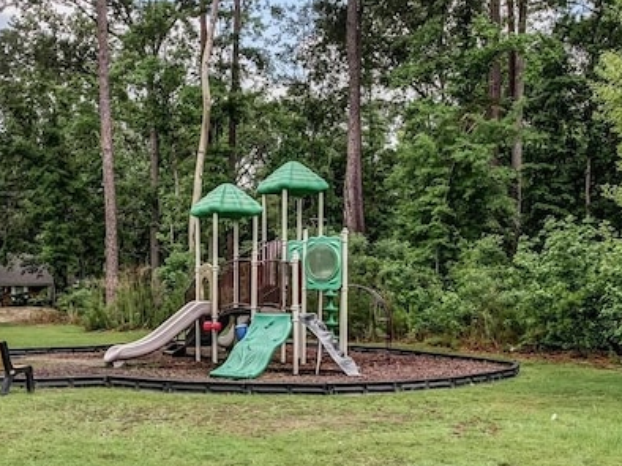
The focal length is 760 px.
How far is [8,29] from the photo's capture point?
26.5 metres

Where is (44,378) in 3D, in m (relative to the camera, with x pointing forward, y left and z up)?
(8.58, 3.12, -1.70)

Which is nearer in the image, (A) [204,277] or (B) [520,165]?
(A) [204,277]

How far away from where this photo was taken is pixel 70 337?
1679cm

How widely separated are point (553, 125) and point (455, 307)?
10.7 m

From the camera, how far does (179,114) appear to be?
25894 mm

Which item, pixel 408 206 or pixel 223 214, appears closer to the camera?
pixel 223 214

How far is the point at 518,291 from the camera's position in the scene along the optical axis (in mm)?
13501

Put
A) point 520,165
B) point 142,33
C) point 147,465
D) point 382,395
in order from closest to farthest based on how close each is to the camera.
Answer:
point 147,465 < point 382,395 < point 520,165 < point 142,33

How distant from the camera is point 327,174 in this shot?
2691cm

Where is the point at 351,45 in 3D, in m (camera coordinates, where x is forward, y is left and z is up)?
(20.01, -1.01, 4.81)

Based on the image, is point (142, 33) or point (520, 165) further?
point (142, 33)

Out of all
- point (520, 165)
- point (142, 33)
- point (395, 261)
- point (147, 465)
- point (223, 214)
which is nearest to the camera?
point (147, 465)

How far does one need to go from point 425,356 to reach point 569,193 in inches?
491

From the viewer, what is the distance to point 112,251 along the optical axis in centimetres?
2098

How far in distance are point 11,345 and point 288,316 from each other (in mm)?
7667

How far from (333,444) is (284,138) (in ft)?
72.8

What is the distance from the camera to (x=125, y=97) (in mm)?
26368

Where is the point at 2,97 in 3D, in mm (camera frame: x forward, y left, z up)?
(26211, 10844, 4778)

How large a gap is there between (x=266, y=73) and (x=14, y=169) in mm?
10040

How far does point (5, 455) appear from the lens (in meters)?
5.03

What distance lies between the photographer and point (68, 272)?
1159 inches

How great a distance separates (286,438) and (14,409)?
9.22 feet
